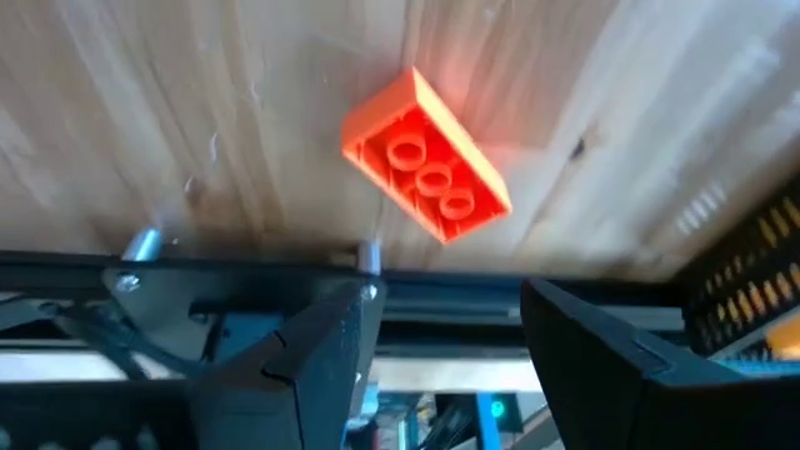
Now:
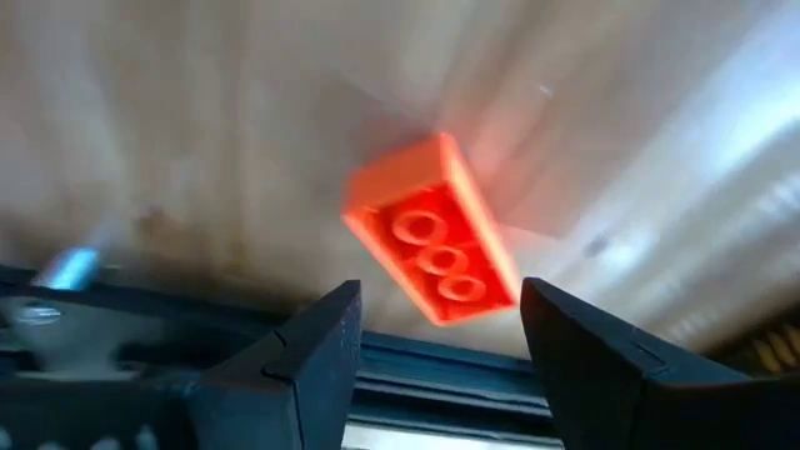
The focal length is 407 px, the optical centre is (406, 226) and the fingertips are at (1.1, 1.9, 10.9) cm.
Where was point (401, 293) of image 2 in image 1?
[412, 221]
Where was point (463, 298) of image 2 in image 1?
[460, 215]
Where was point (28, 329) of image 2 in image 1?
[124, 297]
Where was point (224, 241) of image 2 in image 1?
[258, 200]
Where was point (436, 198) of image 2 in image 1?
[414, 122]
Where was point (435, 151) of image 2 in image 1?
[407, 82]
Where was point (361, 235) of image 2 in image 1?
[363, 169]
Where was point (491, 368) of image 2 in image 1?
[504, 288]
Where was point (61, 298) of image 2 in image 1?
[143, 266]
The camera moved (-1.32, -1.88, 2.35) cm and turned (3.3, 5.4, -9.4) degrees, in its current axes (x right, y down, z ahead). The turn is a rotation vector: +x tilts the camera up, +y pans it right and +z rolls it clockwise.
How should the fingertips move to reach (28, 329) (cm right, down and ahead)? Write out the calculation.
In image 1: (124, 297)
Lens distortion: small
Corrected for the turn = (124, 297) rotated by (-3.3, -5.4, 9.4) degrees = (49, 273)
Shift in y = 273 - 329 = -56 px
Pixels from centre = 273 - 226 = 47 px
Depth = (focal length * move down - pixels from centre * move ahead) / shift = (407 * (-1.88) - 47 * 2.35) / (-56) = (-765.16 - 110.45) / (-56) = -875.61 / (-56) = 15.6 cm
Right of the camera: about -14.7 cm
Down from the camera: about 4.0 cm
From the fingertips = (right, down, depth) - fingertips = (-14.7, 4.0, 15.6) - (1.1, 1.9, 10.9) = (-15.8, 2.1, 4.7) cm
Between the fingers? no
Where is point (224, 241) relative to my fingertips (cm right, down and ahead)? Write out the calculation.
In image 1: (258, 200)
Lens distortion: small
Corrected for the turn = (258, 200) rotated by (-3.3, -5.4, 9.4) degrees = (218, 195)
Shift in y = 195 - 241 = -46 px
Pixels from centre = 195 - 226 = -31 px
Depth = (focal length * move down - pixels from centre * move ahead) / shift = (407 * (-1.88) - (-31) * 2.35) / (-46) = (-765.16 - (-72.85)) / (-46) = -692.31 / (-46) = 15.1 cm
Right of the camera = (x - centre x) * depth / focal length = (224 - 406) * 15.1 / 407 = -6.8 cm
Down from the camera = (y - centre y) * depth / focal length = (241 - 226) * 15.1 / 407 = 0.6 cm
From the fingertips = (right, down, depth) - fingertips = (-6.8, 0.6, 15.1) - (1.1, 1.9, 10.9) = (-7.9, -1.3, 4.2) cm
Between the fingers? no
